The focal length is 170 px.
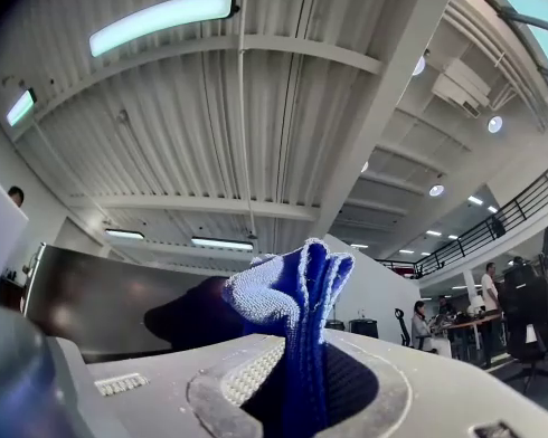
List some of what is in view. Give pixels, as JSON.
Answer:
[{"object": "cloth", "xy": [292, 292]}]

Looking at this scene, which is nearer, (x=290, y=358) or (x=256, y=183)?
(x=290, y=358)

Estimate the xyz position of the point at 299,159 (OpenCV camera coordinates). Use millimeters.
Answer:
(285, -720, 1983)

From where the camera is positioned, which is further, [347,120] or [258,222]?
[258,222]

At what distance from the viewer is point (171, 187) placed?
2.512 m

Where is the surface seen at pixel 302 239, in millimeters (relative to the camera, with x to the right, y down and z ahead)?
(591, 428, 3461)

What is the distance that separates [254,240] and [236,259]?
1201mm

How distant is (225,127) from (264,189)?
96.8 cm

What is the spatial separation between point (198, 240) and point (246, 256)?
1311 mm

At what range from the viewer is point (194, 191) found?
257.4cm

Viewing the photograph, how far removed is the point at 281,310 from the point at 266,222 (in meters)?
3.015

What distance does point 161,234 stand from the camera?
3.750 metres

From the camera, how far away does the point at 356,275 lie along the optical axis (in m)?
3.846

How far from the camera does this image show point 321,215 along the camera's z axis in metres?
2.391

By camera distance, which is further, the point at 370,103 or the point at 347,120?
the point at 347,120

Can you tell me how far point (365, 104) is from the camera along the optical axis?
1222 mm

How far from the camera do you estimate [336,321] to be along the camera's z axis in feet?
10.252

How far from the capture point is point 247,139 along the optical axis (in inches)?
72.62
